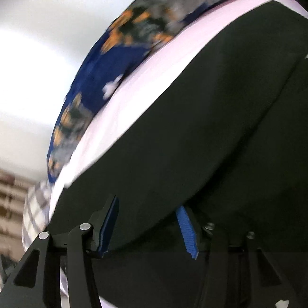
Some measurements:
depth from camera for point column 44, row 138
Around 0.60 m
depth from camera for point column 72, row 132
Around 0.42 m
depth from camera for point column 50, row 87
Around 0.41 m
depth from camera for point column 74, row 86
Around 0.35 m
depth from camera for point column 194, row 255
Around 0.06 m
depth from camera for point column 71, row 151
Around 0.47 m
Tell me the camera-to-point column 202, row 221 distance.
Around 0.08 m
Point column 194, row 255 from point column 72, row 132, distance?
Around 0.48 m
